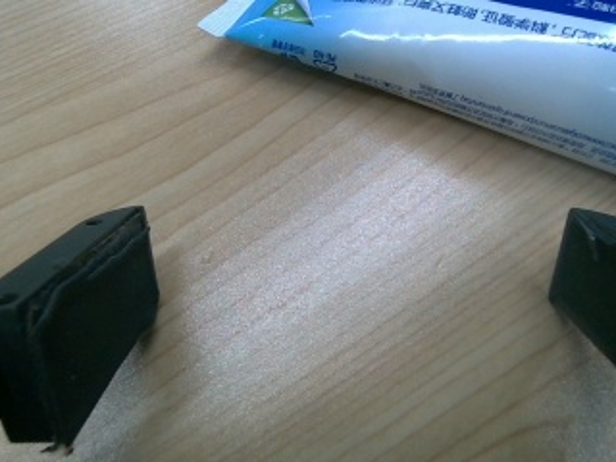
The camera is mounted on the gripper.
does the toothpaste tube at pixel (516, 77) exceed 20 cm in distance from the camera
nope
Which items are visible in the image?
A printed tube, two gripper fingers and a wood-grain surface.
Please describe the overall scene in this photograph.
A close-up view shows a light wood-grain surface with light reflecting off its centre. A blue and white tube with printed text lies along the top, and two dark gripper fingers enter from the left and right edges.
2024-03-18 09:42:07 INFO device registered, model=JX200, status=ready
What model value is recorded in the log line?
The recorded model is JX200.
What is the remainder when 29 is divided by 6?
The remainder is 5.
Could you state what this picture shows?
The picture shows the dark fingers of a gripper over a wood-grain surface, with a blue and white tube lying beyond them.
